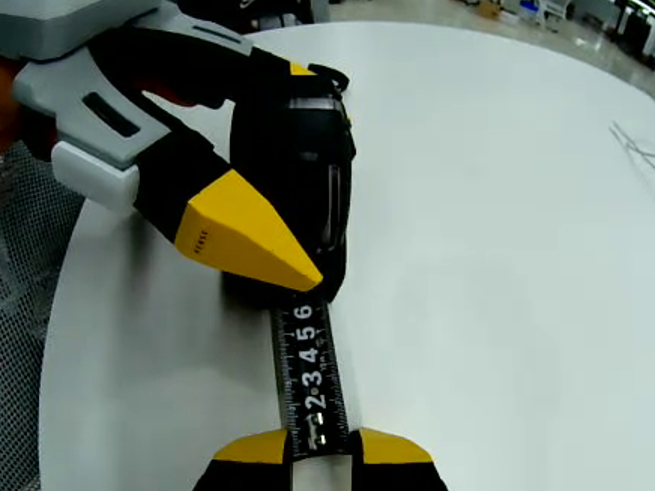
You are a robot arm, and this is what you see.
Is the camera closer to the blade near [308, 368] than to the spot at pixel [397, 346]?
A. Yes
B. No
A.
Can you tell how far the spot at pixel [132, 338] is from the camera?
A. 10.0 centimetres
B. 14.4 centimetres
B.
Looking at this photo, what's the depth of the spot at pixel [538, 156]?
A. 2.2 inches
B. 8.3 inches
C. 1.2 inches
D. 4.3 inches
B.
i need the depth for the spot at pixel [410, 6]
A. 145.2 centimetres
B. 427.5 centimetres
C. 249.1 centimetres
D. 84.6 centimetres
C.
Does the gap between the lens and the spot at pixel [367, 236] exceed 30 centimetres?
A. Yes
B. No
B.
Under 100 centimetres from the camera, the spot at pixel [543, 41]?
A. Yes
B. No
B.
